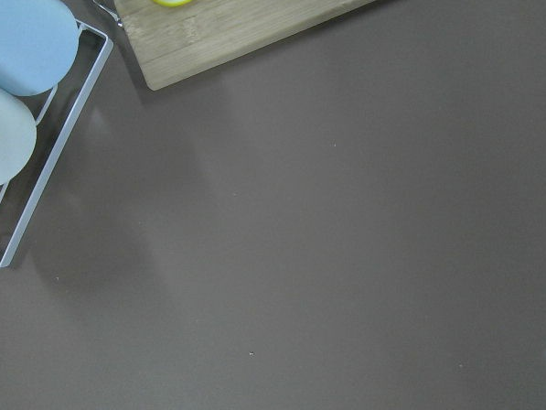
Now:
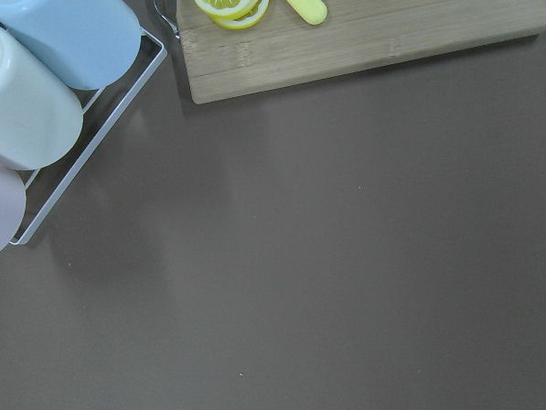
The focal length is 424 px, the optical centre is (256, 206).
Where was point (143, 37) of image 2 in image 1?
[84, 31]
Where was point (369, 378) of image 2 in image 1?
[377, 333]
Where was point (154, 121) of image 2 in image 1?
[113, 116]
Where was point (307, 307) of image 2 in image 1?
[304, 274]
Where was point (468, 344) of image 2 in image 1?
[469, 281]
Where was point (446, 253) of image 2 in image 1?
[432, 195]
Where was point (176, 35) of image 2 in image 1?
[119, 23]
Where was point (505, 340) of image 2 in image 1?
[505, 271]
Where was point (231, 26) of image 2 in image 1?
[172, 2]
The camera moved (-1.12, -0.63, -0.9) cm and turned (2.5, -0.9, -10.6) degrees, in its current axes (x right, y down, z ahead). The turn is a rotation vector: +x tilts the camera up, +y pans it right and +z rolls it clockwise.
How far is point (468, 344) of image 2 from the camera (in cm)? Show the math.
In image 1: (469, 281)
Lens distortion: small
Without the rotation = (469, 281) rotated by (-2.5, 0.9, 10.6) degrees = (460, 340)
Disparity in x = 460 - 468 = -8 px, too small to triangulate
Estimated depth: about 38.3 cm
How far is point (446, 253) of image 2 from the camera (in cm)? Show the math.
In image 1: (432, 195)
Lens distortion: small
Without the rotation = (432, 195) rotated by (-2.5, 0.9, 10.6) degrees = (437, 247)
Disparity in x = 437 - 446 = -9 px, too small to triangulate
Estimated depth: about 38.7 cm
